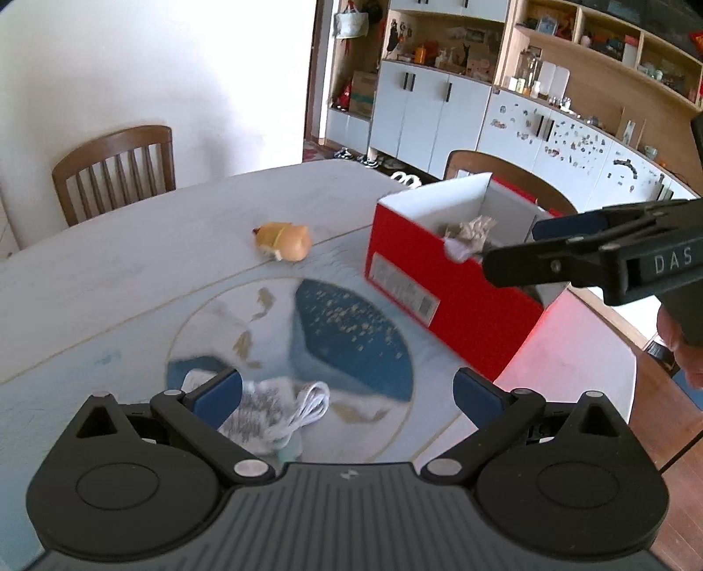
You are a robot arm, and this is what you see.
The depth of the surface at (190, 136) is 1.0 m.
The distance from the camera to the surface at (320, 218) is 0.5 m.
In terms of distance to the camera, between the surface at (83, 371) and the surface at (429, 54) the larger belongs to the surface at (429, 54).
The distance separating the surface at (190, 136) and the surface at (337, 39) is roughly 2.2 m.
